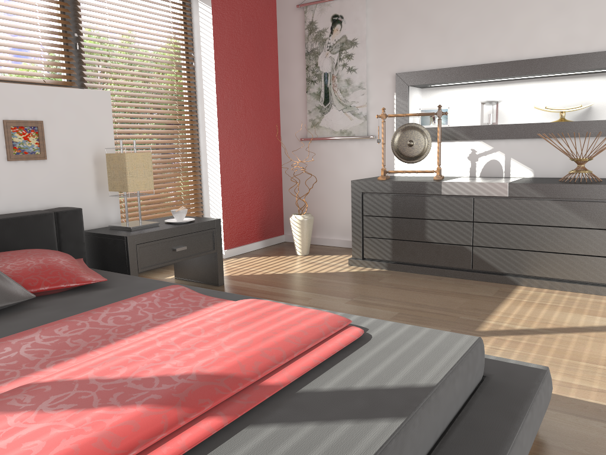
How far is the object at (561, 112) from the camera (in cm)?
348.1
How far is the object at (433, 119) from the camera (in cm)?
394.8
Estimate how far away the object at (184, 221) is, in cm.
316.4
